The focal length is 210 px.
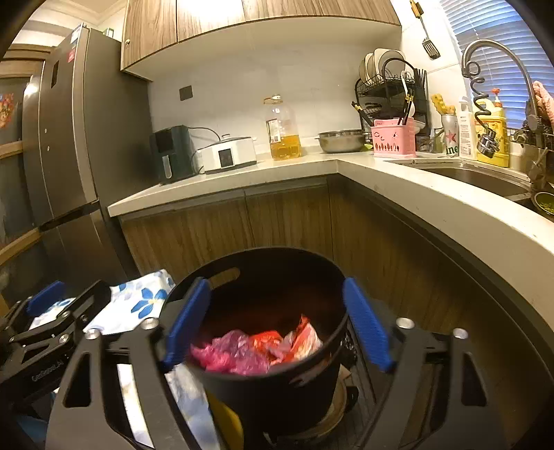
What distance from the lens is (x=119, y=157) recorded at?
83.1 cm

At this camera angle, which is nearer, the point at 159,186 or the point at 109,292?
the point at 109,292

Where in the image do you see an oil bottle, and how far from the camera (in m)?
(282,130), 0.969 m

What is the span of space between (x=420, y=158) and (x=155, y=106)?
1.49 m

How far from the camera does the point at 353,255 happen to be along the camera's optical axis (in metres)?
0.74

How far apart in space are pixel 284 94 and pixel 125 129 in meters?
0.93

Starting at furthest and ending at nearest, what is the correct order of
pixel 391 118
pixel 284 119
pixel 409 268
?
pixel 284 119
pixel 391 118
pixel 409 268

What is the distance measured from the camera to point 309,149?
3.906 ft

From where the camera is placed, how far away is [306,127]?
3.791ft

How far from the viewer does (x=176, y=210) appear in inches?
30.28

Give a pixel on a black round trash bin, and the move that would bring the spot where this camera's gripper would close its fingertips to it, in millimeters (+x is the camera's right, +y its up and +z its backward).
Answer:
(277, 381), offset (0, -86, -9)

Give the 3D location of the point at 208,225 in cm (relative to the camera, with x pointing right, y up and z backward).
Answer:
(-25.4, 0.4, -78.8)

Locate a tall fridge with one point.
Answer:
(69, 156)

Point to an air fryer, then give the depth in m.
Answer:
(171,152), 0.984 m

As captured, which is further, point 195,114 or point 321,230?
point 195,114

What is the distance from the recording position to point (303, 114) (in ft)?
3.70

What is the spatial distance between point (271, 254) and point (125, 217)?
79.5 centimetres

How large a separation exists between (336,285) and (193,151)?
47.91 inches

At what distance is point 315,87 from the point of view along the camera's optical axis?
1.06m

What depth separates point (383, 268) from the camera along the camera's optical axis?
0.47 metres

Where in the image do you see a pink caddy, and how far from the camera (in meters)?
[393, 137], 0.568 meters

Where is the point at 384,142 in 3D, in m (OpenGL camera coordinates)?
(0.363, 0.283, -0.612)

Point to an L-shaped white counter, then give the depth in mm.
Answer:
(242, 180), 716 mm
